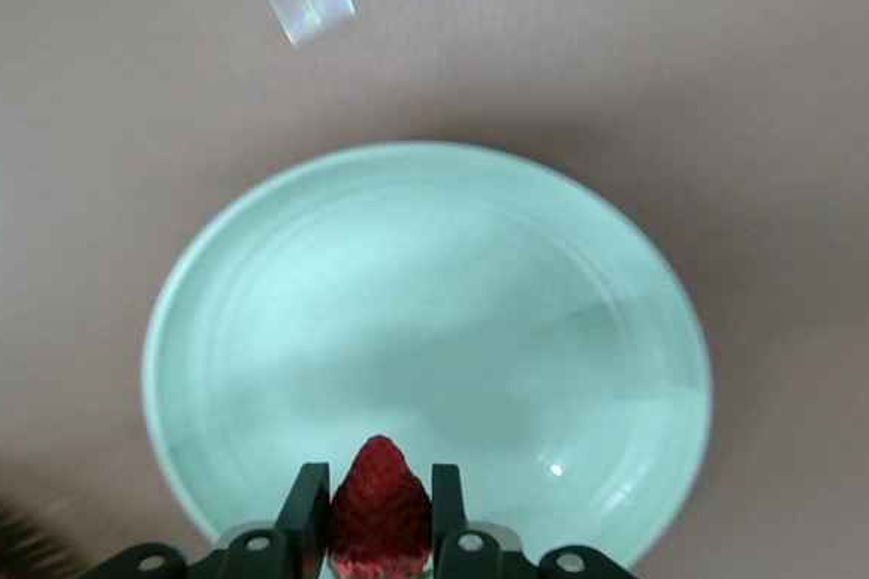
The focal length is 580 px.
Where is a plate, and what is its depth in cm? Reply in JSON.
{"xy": [444, 298], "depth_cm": 21.0}
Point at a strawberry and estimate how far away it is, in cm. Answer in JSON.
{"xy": [382, 510], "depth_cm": 15.0}
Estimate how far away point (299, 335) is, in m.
0.219
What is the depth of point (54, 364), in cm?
23.8
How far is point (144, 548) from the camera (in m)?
0.110
